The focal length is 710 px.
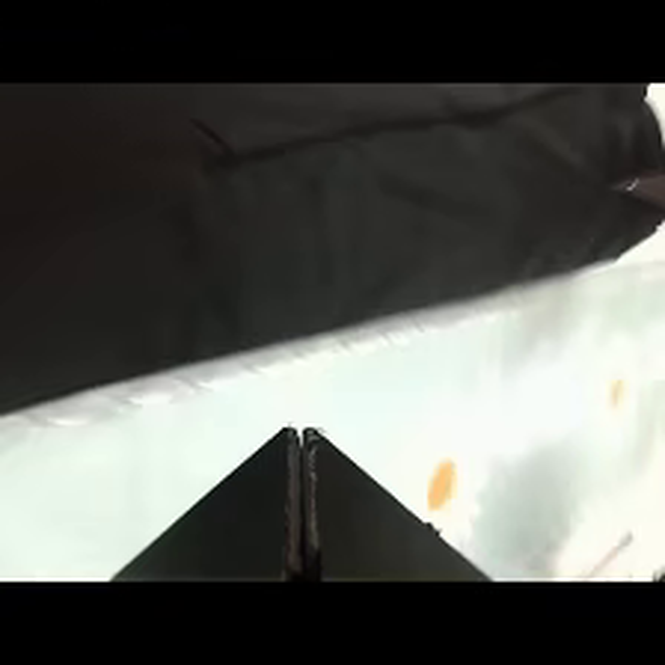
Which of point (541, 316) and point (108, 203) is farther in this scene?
point (541, 316)

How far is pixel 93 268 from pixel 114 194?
3.0cm

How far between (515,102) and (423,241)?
0.140 meters

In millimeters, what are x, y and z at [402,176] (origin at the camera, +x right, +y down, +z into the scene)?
(53, -96, 408)

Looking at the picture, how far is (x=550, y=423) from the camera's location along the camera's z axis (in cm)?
59.5

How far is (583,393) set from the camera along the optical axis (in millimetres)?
639

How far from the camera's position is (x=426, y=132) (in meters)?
0.418

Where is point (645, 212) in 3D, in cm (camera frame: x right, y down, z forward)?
(33.2, -13.0, 70.3)

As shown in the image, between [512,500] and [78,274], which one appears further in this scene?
[512,500]

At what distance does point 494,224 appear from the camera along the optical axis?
0.489m

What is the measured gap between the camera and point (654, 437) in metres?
0.806

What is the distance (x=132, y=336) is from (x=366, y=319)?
0.153 m

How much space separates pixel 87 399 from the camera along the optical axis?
0.279 m

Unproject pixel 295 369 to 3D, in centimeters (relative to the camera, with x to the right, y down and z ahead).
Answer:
(-0.7, 1.3, 36.3)

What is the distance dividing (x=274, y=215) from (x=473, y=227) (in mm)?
181

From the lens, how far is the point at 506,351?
1.720 feet

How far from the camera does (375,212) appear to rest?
39.5 centimetres

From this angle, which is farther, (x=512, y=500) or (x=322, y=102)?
(x=512, y=500)

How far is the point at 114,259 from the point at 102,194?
0.025 meters

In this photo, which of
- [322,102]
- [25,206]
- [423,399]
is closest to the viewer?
[25,206]

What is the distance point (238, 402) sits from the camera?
0.338 metres

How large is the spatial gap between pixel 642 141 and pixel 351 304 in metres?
0.436

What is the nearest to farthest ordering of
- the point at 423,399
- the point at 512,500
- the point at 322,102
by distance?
the point at 322,102
the point at 423,399
the point at 512,500
